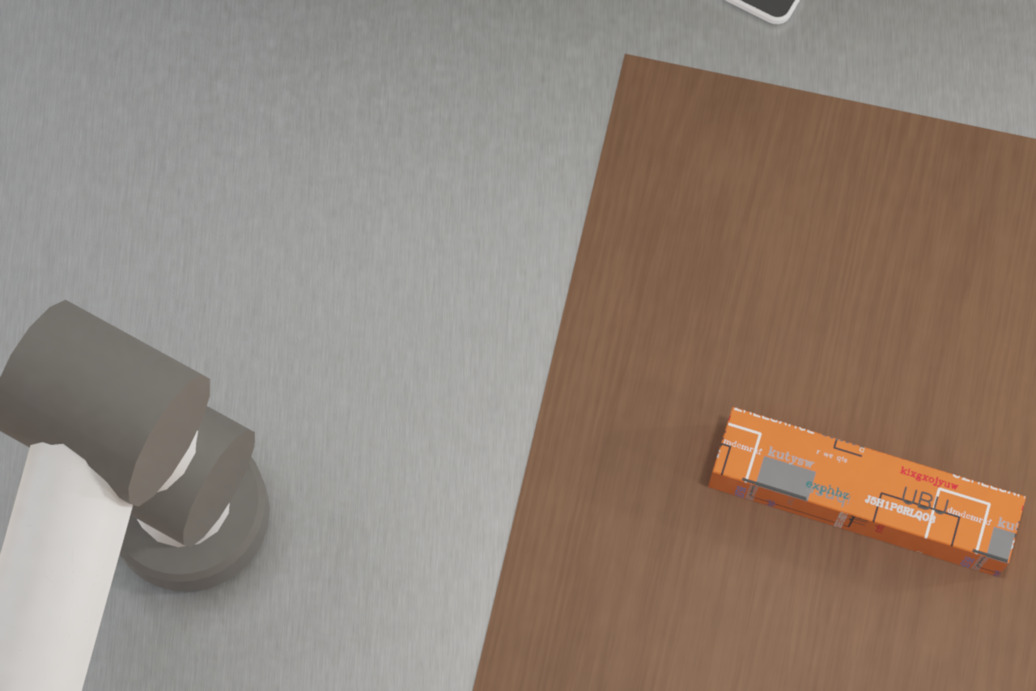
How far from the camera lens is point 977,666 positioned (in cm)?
146.6

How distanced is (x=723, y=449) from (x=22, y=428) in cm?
48.2

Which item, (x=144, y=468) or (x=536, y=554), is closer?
(x=144, y=468)

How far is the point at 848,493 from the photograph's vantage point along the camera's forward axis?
1.465 metres

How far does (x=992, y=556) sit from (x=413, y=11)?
0.559 meters

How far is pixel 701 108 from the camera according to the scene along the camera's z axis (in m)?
1.597

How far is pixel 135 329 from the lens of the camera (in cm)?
154.4

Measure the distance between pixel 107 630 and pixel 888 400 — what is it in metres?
0.540

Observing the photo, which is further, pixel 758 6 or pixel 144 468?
pixel 758 6

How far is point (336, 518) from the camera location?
59.06 inches

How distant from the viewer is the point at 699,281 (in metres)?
1.554

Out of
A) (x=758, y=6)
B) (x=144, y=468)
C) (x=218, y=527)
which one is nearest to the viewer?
(x=144, y=468)

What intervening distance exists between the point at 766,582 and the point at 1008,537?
15.8 cm

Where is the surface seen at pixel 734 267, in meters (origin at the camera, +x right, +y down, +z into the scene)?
(0.149, -0.054, 1.557)

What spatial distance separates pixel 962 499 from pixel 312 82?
538 mm

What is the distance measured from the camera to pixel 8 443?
1.517 meters

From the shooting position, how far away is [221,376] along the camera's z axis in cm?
153.3

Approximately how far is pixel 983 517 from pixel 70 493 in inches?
23.58

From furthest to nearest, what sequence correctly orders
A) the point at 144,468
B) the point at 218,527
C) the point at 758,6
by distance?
the point at 758,6 > the point at 218,527 > the point at 144,468

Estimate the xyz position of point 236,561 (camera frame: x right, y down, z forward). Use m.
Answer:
(-0.181, 0.139, 1.461)

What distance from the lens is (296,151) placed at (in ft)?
5.209

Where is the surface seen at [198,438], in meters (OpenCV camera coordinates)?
(-0.188, 0.055, 1.332)
